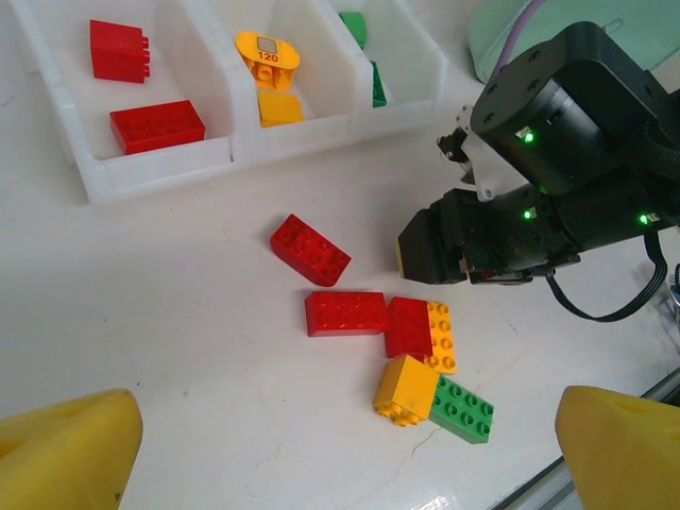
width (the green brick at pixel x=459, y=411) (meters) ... 0.035
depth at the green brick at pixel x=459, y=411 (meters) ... 0.330
